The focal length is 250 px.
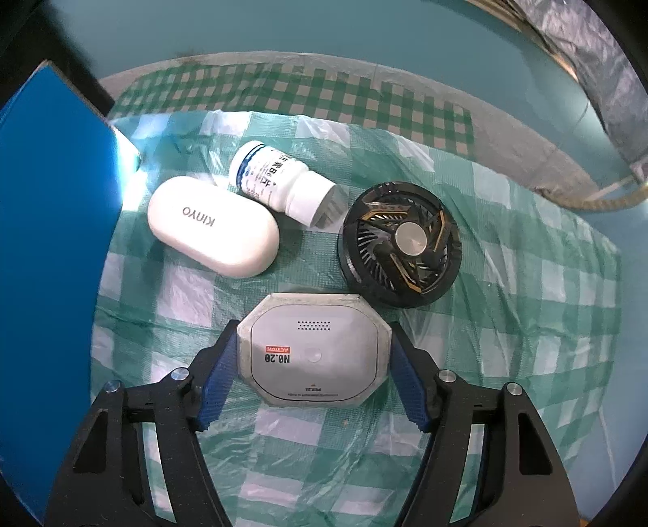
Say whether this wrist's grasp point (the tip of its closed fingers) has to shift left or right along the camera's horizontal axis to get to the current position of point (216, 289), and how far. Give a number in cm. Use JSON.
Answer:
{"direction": "left", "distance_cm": 5.3}

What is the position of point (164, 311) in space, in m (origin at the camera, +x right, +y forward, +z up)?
(-0.085, 0.122, -0.028)

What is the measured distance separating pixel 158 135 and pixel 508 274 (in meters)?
0.260

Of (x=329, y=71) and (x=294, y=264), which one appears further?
(x=329, y=71)

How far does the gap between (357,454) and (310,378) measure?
0.065 metres

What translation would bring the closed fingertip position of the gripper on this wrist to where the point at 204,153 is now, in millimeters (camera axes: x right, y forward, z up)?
(-70, 7, 105)

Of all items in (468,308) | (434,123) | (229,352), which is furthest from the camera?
(434,123)

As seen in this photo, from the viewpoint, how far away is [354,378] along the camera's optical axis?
0.099 metres

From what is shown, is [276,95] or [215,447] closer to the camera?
[215,447]

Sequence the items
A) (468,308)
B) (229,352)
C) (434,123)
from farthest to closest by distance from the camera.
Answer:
1. (434,123)
2. (468,308)
3. (229,352)

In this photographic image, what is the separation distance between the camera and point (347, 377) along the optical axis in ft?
0.324

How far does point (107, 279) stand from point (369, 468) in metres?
0.204

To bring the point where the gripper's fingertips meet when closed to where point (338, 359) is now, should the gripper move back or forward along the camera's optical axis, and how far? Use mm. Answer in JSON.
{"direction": "back", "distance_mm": 29}

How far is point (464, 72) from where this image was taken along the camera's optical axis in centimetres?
40.6

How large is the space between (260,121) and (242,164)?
0.054 metres

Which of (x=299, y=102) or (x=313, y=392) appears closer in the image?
(x=313, y=392)

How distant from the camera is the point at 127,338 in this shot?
11.8 cm

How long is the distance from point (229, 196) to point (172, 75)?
0.846m

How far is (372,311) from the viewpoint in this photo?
0.107 metres

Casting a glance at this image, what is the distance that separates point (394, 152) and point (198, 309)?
144 mm

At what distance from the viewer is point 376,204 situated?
104 mm

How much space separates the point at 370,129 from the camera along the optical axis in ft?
0.455

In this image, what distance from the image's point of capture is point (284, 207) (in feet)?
0.373

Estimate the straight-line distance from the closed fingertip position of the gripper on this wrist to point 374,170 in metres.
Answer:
0.095

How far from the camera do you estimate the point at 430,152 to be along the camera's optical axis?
137 millimetres

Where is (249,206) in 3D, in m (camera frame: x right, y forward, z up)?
(-0.029, 0.107, 0.024)

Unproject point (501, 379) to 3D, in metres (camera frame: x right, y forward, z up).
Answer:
(0.122, 0.114, -0.076)
